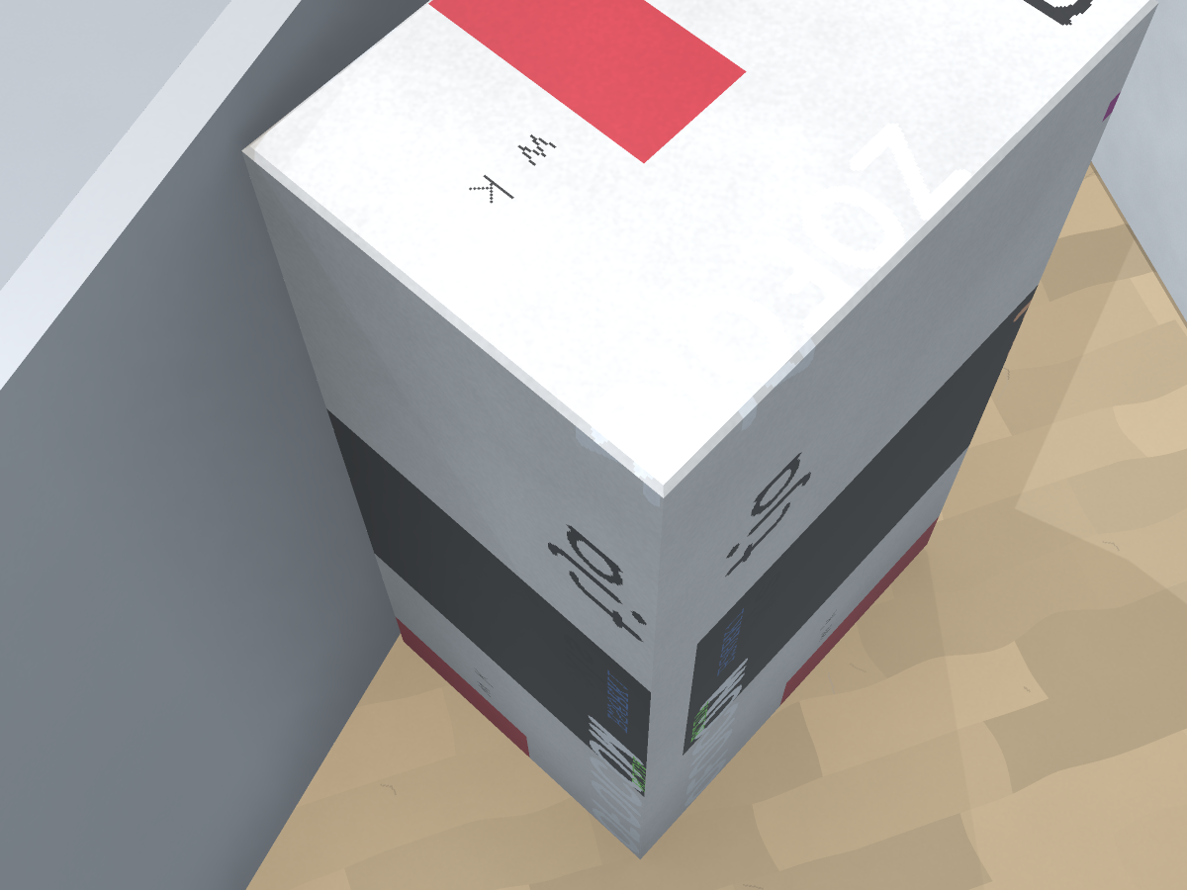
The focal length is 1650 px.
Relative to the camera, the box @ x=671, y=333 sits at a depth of 176 mm.
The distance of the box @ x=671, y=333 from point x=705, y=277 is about 8 mm.
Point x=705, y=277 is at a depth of 179 mm.
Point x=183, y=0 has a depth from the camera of 407 mm.
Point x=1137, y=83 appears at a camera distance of 830 mm.
